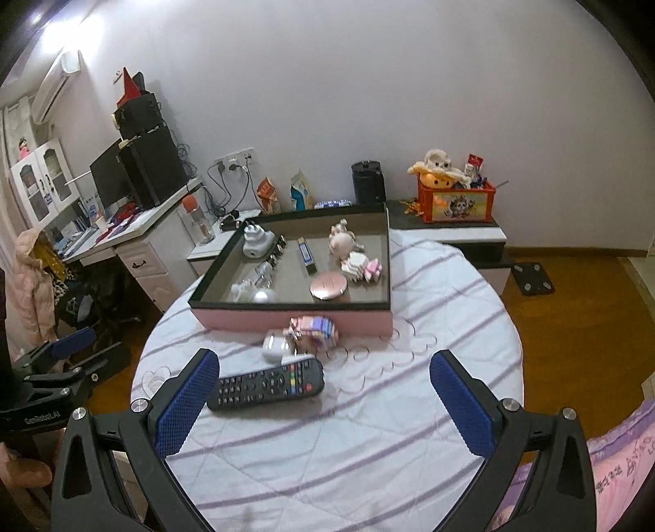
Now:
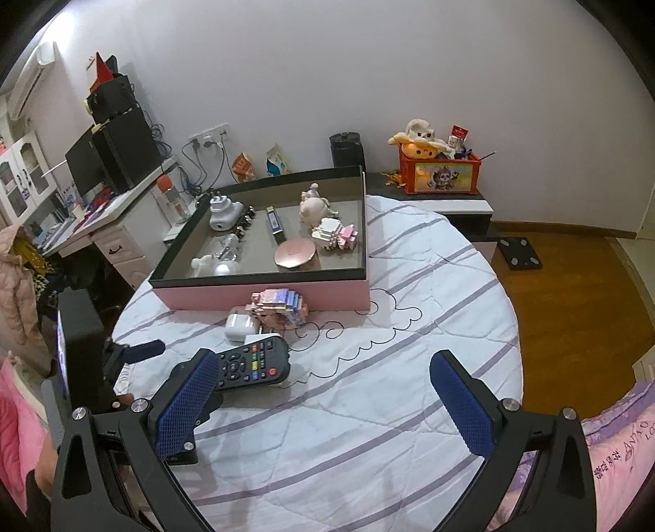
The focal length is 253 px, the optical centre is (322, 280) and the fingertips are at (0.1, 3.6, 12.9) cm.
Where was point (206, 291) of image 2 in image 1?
[244, 315]
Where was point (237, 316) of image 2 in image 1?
[274, 338]
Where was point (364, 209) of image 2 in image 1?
[388, 245]
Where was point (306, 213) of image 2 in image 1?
[336, 248]
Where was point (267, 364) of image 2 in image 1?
[304, 381]
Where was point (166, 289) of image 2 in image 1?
[204, 310]
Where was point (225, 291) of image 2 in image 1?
[262, 316]
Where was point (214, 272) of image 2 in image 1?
[253, 299]
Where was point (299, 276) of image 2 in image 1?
[331, 306]
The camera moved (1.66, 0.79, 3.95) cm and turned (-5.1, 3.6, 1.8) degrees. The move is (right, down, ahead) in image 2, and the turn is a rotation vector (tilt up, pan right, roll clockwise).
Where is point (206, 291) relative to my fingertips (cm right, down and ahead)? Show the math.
Match in image 1: (244, 315)
Lens distortion: too large to triangulate
Depth ≈ 27.4 cm
Right of the camera ≈ -13.5 cm
Down from the camera ≈ 1.3 cm
From the fingertips = (right, down, depth) − fingertips = (-13.5, 1.3, 27.4) − (0.1, 3.6, 12.9) = (-13.6, -2.3, 14.5) cm
Would closing now pinch that exact spot? no
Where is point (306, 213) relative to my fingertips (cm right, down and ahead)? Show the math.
Match in image 1: (336, 248)
Lens distortion: small
With the camera's turn undone = (336, 248) rotated by (5.1, -3.6, -1.8) degrees = (319, 225)
Disparity in x = 319 − 306 = 13 px
Pixels from centre = 319 − 322 = -3 px
Depth = (focal length × move right − pixels from centre × move ahead) / disparity = (253 × 1.66 − (-3) × 3.95) / 13 = (419.98 − (-11.85)) / 13 = 431.83 / 13 = 33.2 cm
Right of the camera ≈ -2.1 cm
Down from the camera ≈ -9.1 cm
From the fingertips = (right, down, depth) − fingertips = (-2.1, -9.1, 33.2) − (0.1, 3.6, 12.9) = (-2.2, -12.7, 20.3) cm
Would closing now pinch that exact spot? no
